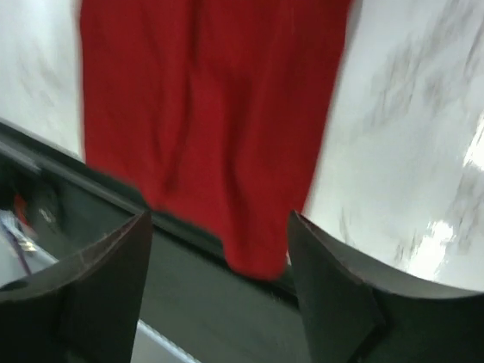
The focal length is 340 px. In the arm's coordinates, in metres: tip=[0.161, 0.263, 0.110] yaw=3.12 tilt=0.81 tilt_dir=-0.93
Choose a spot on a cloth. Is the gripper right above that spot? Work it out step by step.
Cloth: at (210, 63)
Going straight down, the gripper lands at: (296, 174)
Error right in the image ≈ -0.063 m
Error up in the image ≈ 0.074 m
Image right, in the arm's axes = (cos(yaw), sin(yaw)) = (cos(3.12), sin(3.12)) = (-1.000, 0.022)
Image up, in the arm's axes = (-sin(yaw), cos(yaw)) = (-0.022, -1.000)
Move = error right × image right + error up × image up = -0.063 × (-1.000, 0.022) + 0.074 × (-0.022, -1.000) = (0.061, -0.075) m
Target = tip + move = (0.161, 0.263) + (0.061, -0.075) = (0.222, 0.188) m
Distance to move = √(0.061² + (-0.075)²) = 0.097 m
Lined up (within 0.02 m)? 0.097 ≥ 0.02, so no
